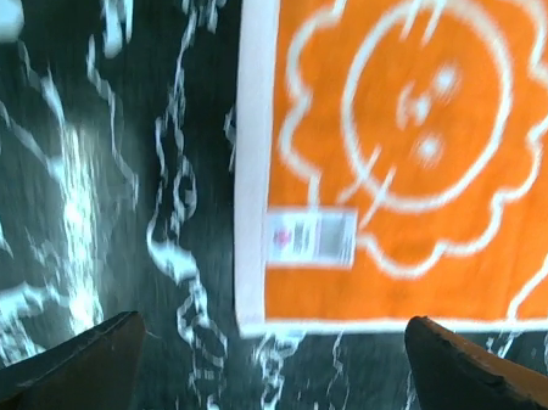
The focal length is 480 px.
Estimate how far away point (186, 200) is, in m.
0.24
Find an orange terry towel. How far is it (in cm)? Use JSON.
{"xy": [453, 140], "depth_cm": 25.3}
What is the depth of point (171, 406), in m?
0.28
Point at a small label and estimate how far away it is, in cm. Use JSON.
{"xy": [305, 236], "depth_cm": 25.6}
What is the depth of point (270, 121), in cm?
23.2
